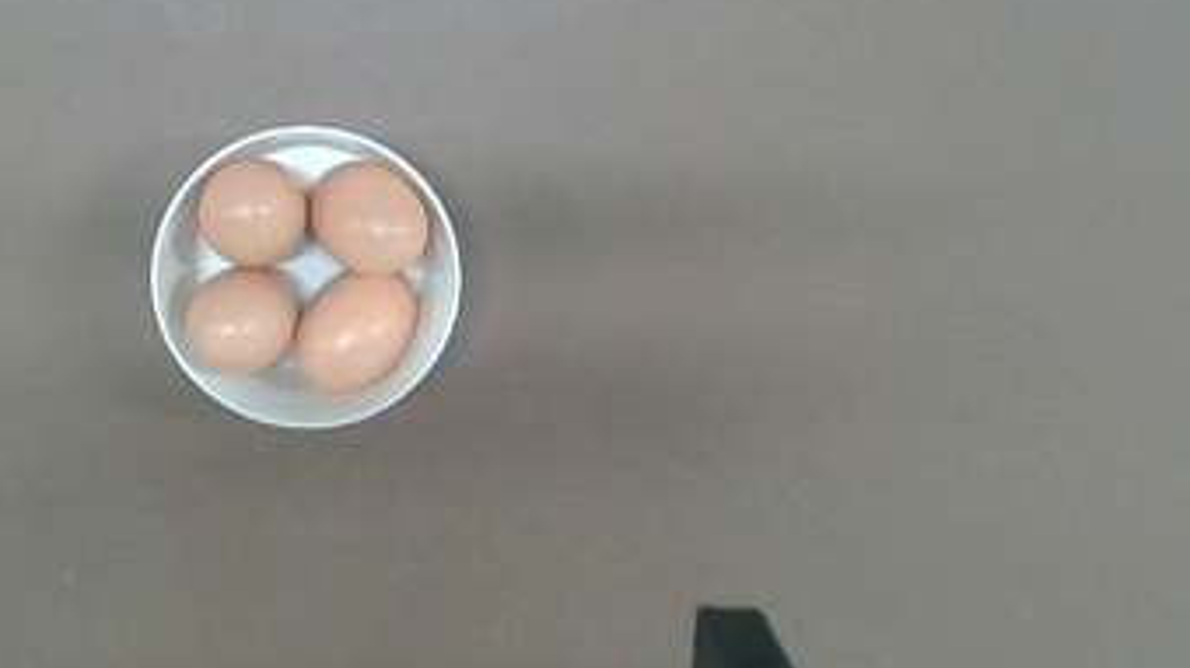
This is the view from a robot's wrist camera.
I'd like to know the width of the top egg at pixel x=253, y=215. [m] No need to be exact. I'd put it at 0.04 m.
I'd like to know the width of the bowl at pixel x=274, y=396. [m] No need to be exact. I'd put it at 0.12 m.
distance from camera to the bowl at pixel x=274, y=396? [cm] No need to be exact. I'd estimate 53 cm.
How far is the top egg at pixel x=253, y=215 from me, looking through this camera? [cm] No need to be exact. Around 51 cm.
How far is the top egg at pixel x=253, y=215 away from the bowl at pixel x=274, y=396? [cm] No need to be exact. approx 8 cm
